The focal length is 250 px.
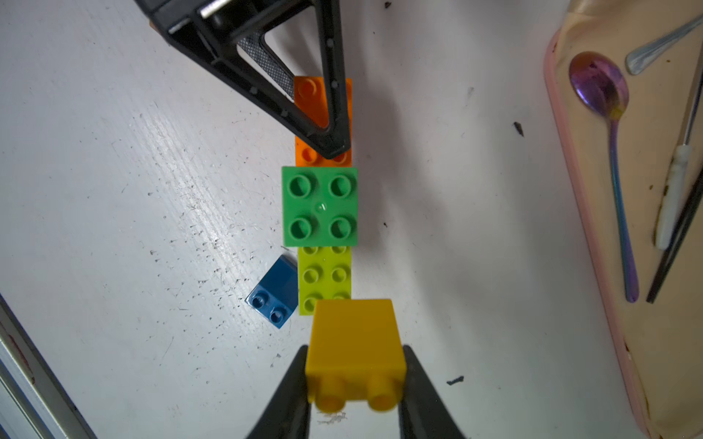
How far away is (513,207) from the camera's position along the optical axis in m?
0.212

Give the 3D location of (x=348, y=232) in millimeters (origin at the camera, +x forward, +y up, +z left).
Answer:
(121, -7, 2)

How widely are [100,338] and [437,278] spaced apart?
279 millimetres

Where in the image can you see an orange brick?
(306,106)

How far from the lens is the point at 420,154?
20.1 cm

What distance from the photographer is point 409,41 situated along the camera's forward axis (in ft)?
0.627

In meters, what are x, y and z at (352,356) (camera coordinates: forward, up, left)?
(0.079, -0.042, 0.000)

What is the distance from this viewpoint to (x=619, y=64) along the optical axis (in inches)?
7.84

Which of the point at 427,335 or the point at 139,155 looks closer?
the point at 139,155

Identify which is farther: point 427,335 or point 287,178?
point 427,335

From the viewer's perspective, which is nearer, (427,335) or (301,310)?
(301,310)

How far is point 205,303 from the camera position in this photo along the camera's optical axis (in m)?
0.201

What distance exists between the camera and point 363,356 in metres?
0.079

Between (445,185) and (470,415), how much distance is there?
0.204 m

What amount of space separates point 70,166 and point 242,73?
194 millimetres

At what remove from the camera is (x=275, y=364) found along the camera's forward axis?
0.693 feet

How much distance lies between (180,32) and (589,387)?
0.388 meters

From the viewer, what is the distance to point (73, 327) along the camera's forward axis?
0.639 feet

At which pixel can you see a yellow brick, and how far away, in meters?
(353,334), 0.088 meters
